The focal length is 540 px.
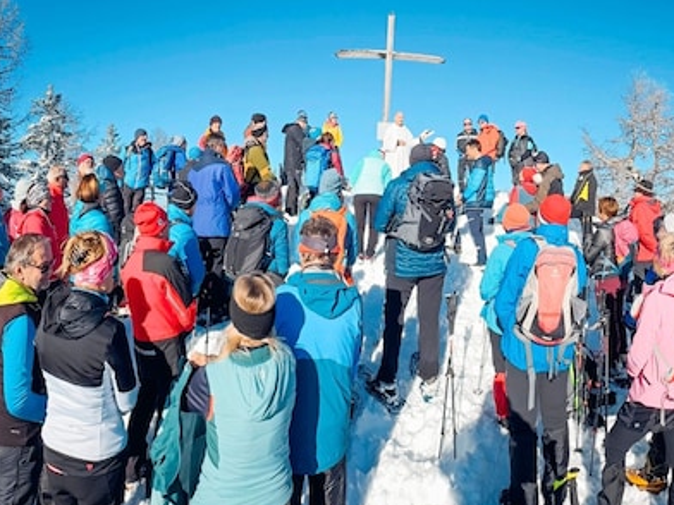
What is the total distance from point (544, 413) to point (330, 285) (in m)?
2.36

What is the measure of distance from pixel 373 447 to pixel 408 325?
2.75 meters

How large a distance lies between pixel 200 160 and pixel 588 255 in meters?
5.59

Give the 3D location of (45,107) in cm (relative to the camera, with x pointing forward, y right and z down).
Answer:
(3484, -1713, -863)

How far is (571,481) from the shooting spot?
3.45m

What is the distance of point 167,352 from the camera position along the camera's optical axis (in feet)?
16.5

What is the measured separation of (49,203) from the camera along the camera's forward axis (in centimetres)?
769

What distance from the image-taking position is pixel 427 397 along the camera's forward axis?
6415mm

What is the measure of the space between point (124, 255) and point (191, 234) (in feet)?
2.99

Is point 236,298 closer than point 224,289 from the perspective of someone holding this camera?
Yes

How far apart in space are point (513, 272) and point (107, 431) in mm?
3280

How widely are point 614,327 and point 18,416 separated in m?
6.76

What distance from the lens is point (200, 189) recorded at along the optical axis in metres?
7.50

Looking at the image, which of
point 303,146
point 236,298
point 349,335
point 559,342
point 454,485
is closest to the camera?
point 236,298

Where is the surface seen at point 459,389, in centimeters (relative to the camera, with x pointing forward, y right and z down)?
(672, 156, 173)

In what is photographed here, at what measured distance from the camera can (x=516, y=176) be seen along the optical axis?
1437 cm

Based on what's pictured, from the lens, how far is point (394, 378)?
6.34 metres

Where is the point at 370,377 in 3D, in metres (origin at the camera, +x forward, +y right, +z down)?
(6.68, 0.43, 1.54)

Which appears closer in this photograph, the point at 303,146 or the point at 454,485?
the point at 454,485

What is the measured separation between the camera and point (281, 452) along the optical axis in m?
3.17

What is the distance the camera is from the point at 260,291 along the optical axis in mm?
2895

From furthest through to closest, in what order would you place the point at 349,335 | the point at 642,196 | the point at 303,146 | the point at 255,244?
the point at 303,146 → the point at 642,196 → the point at 255,244 → the point at 349,335

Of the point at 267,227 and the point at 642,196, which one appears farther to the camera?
the point at 642,196
